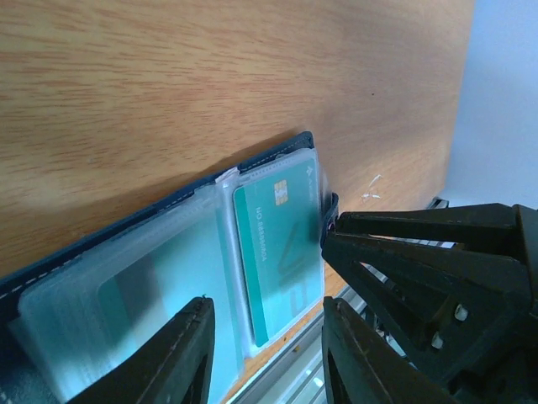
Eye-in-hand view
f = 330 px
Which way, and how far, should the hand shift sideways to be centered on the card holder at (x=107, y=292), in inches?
About 1.8 in to the left, I think.
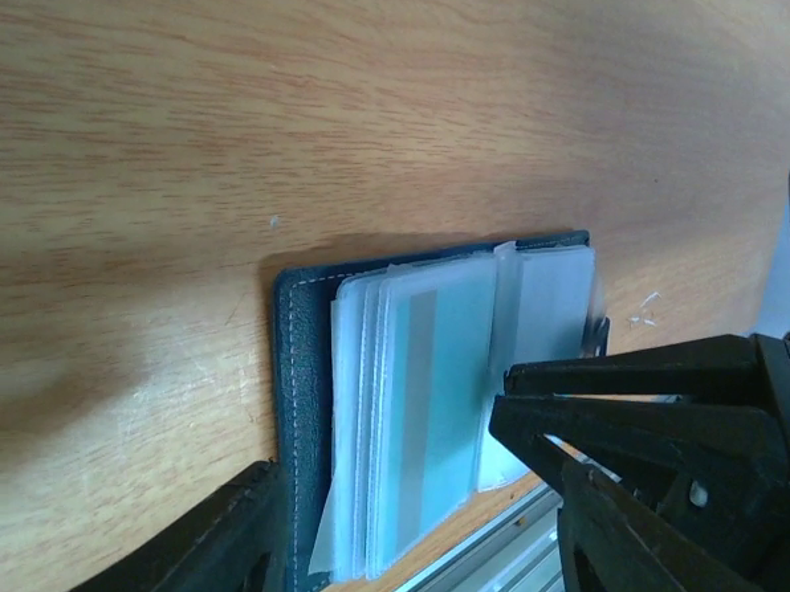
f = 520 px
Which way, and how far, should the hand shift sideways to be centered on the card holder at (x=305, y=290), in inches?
About 1.2 in to the left, I think.
